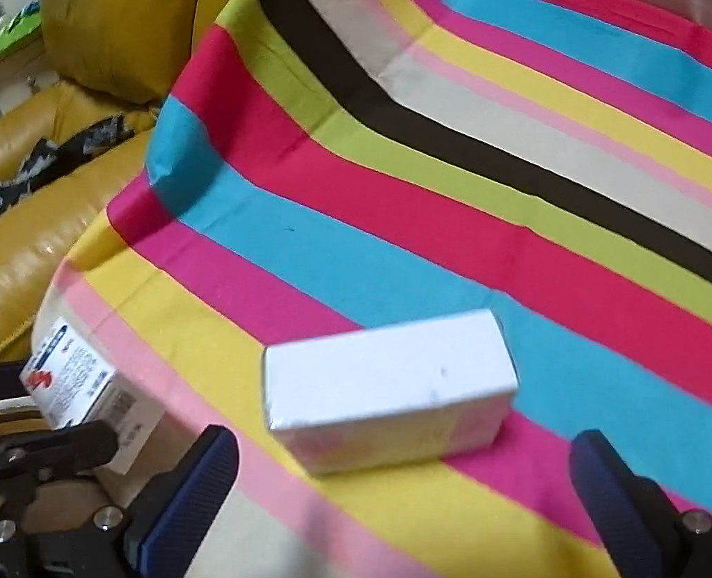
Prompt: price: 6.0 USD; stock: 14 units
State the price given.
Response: The price is 6.0 USD.

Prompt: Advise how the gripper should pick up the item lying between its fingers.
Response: Close the fingers gently on the two ends of the white box so that it isn't crushed.

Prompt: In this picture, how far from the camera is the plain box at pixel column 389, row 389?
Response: The camera is 0.14 meters from the plain box at pixel column 389, row 389.

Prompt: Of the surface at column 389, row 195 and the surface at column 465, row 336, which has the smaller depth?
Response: It looks like the surface at column 465, row 336 is nearer.

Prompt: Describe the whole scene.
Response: A white box rests on a cloth with bright, multicoloured stripes, between two dark gripper fingers. Another small box with printing on it is at the left edge. Behind the cloth, at the upper left, is shiny mustard-yellow upholstery with a dark patterned cloth on it.

